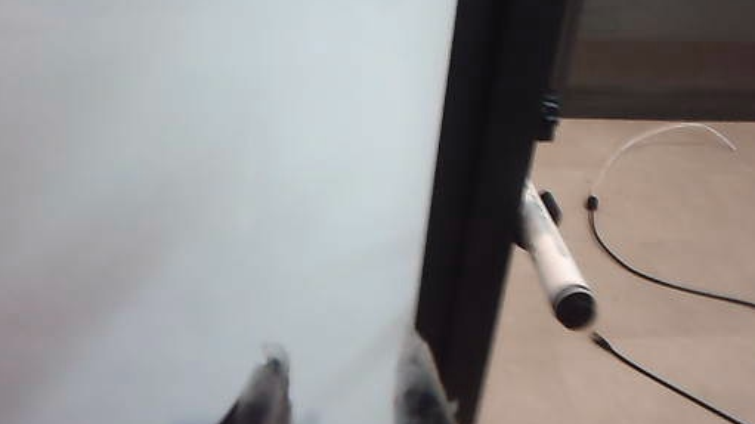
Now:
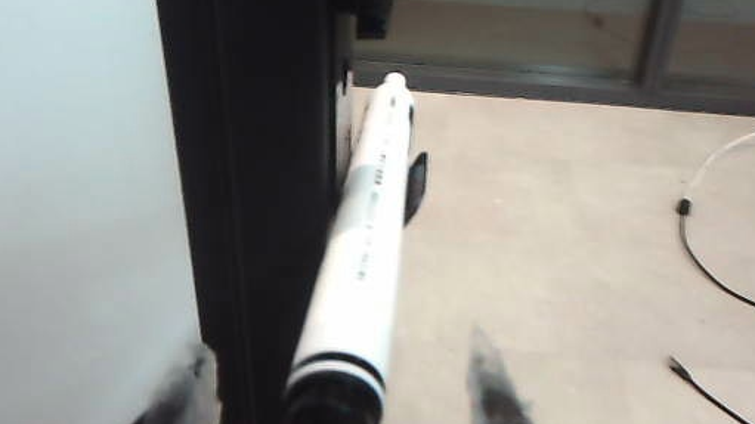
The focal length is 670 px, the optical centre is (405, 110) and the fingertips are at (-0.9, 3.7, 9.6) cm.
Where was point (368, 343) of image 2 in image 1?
[584, 279]
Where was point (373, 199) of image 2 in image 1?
[544, 218]
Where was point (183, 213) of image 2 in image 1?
[425, 236]
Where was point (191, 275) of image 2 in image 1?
[418, 275]
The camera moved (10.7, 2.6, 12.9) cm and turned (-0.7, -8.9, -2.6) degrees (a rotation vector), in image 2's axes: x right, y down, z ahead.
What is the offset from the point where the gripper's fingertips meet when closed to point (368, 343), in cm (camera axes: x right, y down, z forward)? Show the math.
Same point in image 1: (584, 279)
Lens distortion: small
Without the rotation = (584, 279) rotated by (0.7, 8.9, 2.6) degrees = (692, 290)
Parallax in x = 692 - 368 = 324 px
Pixels from centre = 692 - 405 = 287 px
Depth = (focal length × move right - pixels from centre × move ahead) / parallax = (670 × 10.7 - 287 × 12.9) / 324 = (7169 - 3702.3) / 324 = 3466.7 / 324 = 10.7 cm
Right of the camera = (x - centre x) × depth / focal length = (368 - 405) × 10.7 / 670 = -0.6 cm
Down from the camera = (y - centre y) × depth / focal length = (343 - 110) × 10.7 / 670 = 3.7 cm
Offset = (right, down, depth) - fingertips = (-0.6, 3.7, 10.7) - (-0.9, 3.7, 9.6) = (0.3, 0.0, 1.1) cm
Between the fingers? maybe
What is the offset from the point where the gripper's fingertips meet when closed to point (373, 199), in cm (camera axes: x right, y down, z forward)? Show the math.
Same point in image 1: (544, 218)
Lens distortion: small
Without the rotation = (544, 218) rotated by (0.7, 8.9, 2.6) degrees = (651, 223)
Parallax in x = 651 - 373 = 278 px
Pixels from centre = 651 - 405 = 246 px
Depth = (focal length × move right - pixels from centre × move ahead) / parallax = (670 × 10.7 - 246 × 12.9) / 278 = (7169 - 3173.4) / 278 = 3995.6 / 278 = 14.4 cm
Right of the camera = (x - centre x) × depth / focal length = (373 - 405) × 14.4 / 670 = -0.7 cm
Down from the camera = (y - centre y) × depth / focal length = (199 - 110) × 14.4 / 670 = 1.9 cm
Offset = (right, down, depth) - fingertips = (-0.7, 1.9, 14.4) - (-0.9, 3.7, 9.6) = (0.2, -1.8, 4.8) cm
Between the fingers? no
